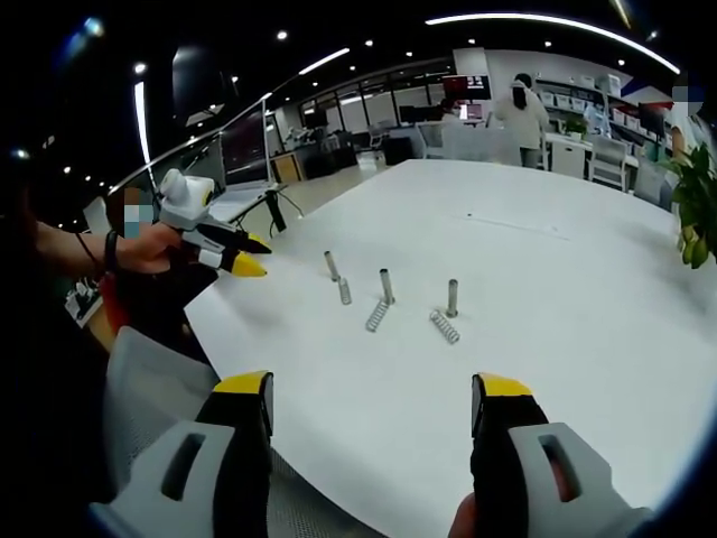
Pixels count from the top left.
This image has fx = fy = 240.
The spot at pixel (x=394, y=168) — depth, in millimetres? 1029
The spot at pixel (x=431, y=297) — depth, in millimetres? 340
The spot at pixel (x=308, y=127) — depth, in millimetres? 4811
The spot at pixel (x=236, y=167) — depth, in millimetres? 615
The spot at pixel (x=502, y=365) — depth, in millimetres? 227
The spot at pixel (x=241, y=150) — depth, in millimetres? 563
